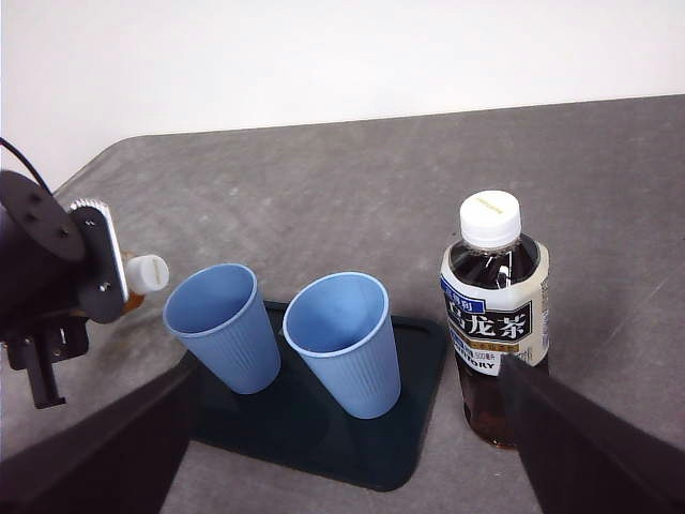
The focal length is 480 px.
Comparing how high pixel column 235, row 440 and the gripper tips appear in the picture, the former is lower.
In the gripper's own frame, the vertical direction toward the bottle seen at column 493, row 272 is down.
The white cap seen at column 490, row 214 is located 0.154 m from the end effector's fingertips.
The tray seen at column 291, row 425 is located 0.322 m from the end effector's fingertips.
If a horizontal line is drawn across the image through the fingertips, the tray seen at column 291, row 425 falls below it.
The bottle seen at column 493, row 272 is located 0.156 m from the end effector's fingertips.
